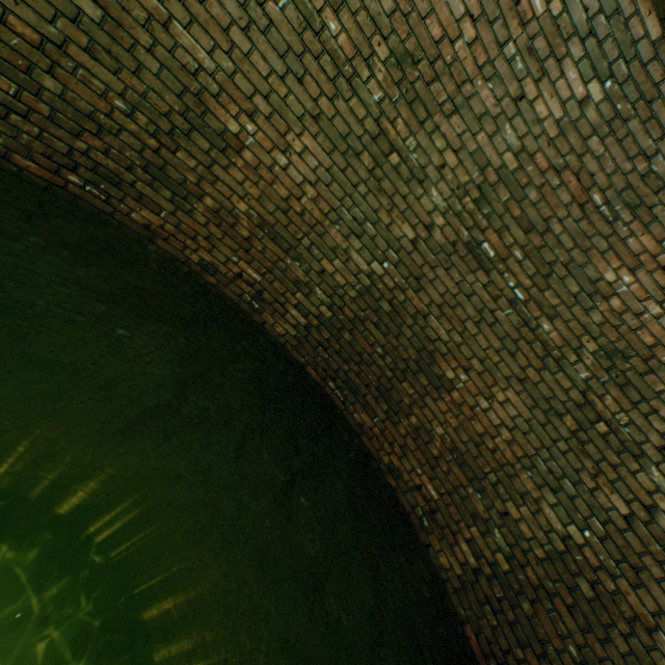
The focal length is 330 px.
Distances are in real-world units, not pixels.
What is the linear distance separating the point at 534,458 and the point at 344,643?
10.3 ft

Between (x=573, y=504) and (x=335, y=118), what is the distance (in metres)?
4.02

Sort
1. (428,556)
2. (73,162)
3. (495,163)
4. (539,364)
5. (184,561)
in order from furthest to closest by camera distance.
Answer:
(184,561) > (428,556) > (539,364) > (495,163) > (73,162)

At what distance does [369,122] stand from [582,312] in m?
2.57

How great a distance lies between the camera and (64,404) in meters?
4.41

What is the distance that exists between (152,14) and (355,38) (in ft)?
4.50

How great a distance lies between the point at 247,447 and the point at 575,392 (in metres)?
3.86

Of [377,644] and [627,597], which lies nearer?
[627,597]

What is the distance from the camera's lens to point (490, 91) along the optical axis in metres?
2.68

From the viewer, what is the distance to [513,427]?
336cm

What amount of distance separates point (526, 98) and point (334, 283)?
7.31 feet

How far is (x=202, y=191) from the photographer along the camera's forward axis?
296 centimetres

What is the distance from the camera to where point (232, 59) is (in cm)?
239

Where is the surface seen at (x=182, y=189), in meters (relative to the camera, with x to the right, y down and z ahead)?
(-1.32, -1.25, 2.92)

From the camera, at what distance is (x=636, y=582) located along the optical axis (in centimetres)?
274

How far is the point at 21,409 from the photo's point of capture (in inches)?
172

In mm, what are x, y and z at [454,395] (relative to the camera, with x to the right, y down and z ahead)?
(1314, 676, 3578)

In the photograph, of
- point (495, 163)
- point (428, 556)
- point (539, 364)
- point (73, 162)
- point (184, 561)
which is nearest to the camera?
point (73, 162)

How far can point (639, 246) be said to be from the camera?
2.87 m

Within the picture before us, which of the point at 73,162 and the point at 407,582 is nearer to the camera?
the point at 73,162

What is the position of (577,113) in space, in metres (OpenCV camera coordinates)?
(2.00, -1.79, 2.71)

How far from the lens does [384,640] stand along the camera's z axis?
371 cm
